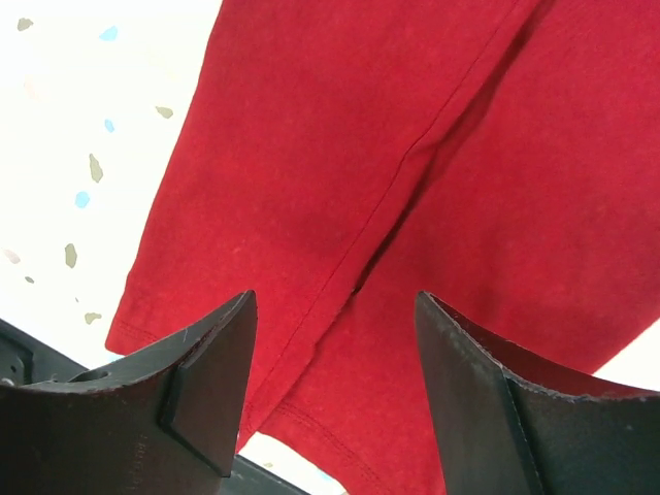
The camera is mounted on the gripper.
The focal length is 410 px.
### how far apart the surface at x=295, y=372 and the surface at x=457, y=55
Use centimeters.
about 18.2 cm

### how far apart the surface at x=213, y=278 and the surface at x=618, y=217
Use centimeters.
about 20.4 cm

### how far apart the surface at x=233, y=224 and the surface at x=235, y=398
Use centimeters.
about 12.4 cm

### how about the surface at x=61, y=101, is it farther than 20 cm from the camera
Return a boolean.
true

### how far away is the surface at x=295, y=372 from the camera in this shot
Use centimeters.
about 23.5 cm

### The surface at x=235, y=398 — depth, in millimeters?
about 119 mm

